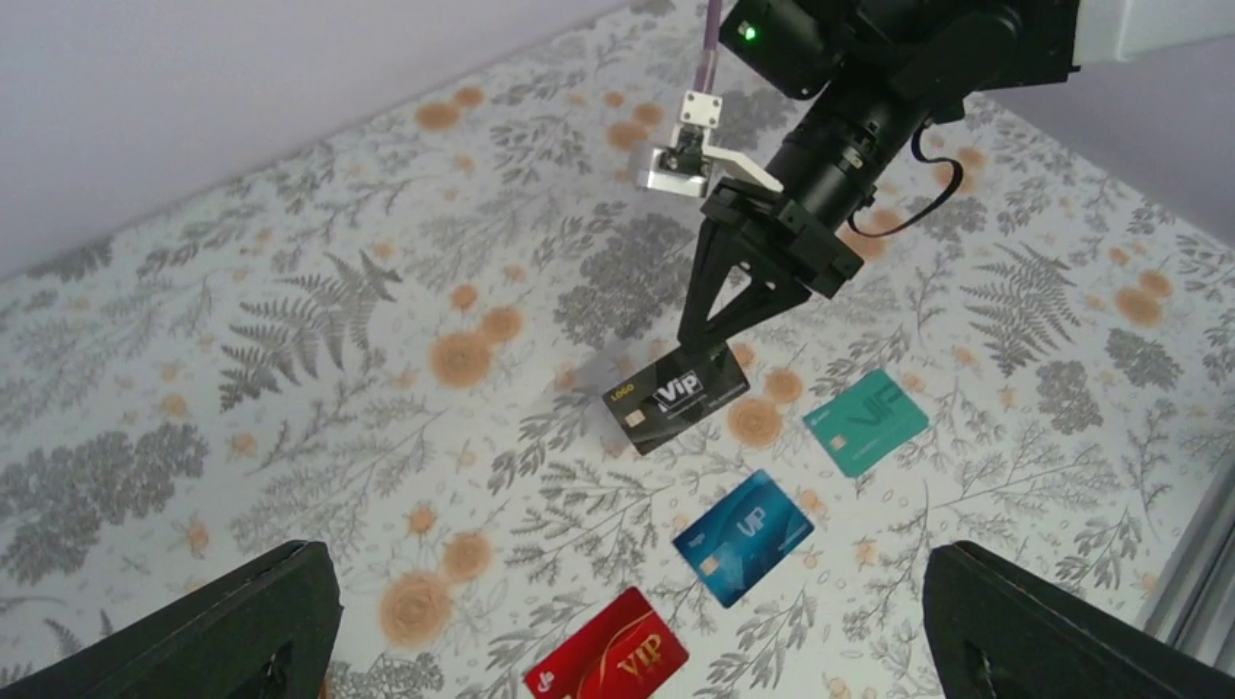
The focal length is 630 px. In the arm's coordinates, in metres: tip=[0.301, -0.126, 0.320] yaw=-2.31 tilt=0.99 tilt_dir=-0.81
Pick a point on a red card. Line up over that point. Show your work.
Red card: at (615, 661)
Going straight down, the gripper lands at: (578, 692)
Gap right in the picture ≈ 0.021 m
Gap up in the picture ≈ 0.017 m
Picture right, in the arm's axes = (cos(yaw), sin(yaw)) = (cos(-2.31), sin(-2.31)) = (-0.674, -0.739)
Picture up, in the arm's axes = (-sin(yaw), cos(yaw)) = (0.739, -0.674)
Move = gap right * picture right + gap up * picture up = 0.021 * (-0.674, -0.739) + 0.017 * (0.739, -0.674) = (-0.002, -0.027) m
Goal = tip + move = (0.301, -0.126) + (-0.002, -0.027) = (0.299, -0.153) m
Distance to move = sqrt((-0.002)^2 + (-0.027)^2) = 0.027 m
Lined up to begin with (within 0.02 m)? 0.027 >= 0.02, so no
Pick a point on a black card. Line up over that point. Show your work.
Black card: at (679, 389)
Going straight down, the gripper lands at: (578, 692)
Gap right in the picture ≈ 0.057 m
Gap up in the picture ≈ 0.169 m
Picture right, in the arm's axes = (cos(yaw), sin(yaw)) = (cos(-2.31), sin(-2.31)) = (-0.674, -0.739)
Picture up, in the arm's axes = (-sin(yaw), cos(yaw)) = (0.739, -0.674)
Move = gap right * picture right + gap up * picture up = 0.057 * (-0.674, -0.739) + 0.169 * (0.739, -0.674) = (0.086, -0.156) m
Goal = tip + move = (0.301, -0.126) + (0.086, -0.156) = (0.387, -0.282) m
Distance to move = sqrt(0.086^2 + (-0.156)^2) = 0.178 m
Lined up to begin with (within 0.02 m)? 0.178 >= 0.02, so no
